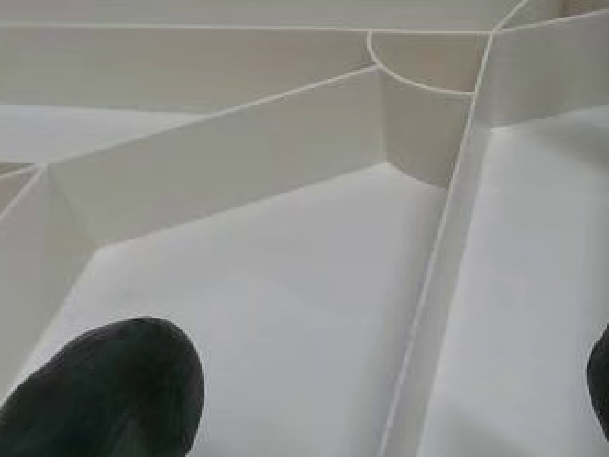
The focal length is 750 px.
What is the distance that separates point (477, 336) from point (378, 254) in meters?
0.045

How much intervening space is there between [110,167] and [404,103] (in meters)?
0.089

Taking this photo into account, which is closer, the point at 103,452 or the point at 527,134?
the point at 103,452

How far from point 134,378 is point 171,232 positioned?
160 mm

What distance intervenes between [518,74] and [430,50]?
0.029m

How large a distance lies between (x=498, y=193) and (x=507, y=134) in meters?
0.028

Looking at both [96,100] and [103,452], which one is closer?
[103,452]

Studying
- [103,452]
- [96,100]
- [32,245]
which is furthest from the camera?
[96,100]

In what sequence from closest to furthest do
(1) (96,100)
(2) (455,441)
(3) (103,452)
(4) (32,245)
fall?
(3) (103,452), (2) (455,441), (4) (32,245), (1) (96,100)

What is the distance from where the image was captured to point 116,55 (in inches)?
10.97

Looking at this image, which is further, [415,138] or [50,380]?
[415,138]

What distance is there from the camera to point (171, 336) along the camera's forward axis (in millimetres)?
94

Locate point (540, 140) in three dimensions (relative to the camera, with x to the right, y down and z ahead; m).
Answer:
(0.073, -0.027, 0.233)

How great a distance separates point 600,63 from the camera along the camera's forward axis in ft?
0.752

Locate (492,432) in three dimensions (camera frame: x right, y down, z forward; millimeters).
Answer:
(41, 44, 157)

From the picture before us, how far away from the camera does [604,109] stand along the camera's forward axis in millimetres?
237

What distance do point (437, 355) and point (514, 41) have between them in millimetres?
104

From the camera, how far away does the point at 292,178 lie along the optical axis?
238 mm

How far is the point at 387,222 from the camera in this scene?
223 millimetres

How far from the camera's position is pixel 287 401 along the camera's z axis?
17.8 centimetres

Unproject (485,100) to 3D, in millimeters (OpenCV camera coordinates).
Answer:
(54, -38, 224)

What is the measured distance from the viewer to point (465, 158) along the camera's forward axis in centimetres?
20.9

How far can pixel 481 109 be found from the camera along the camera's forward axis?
22.4 centimetres
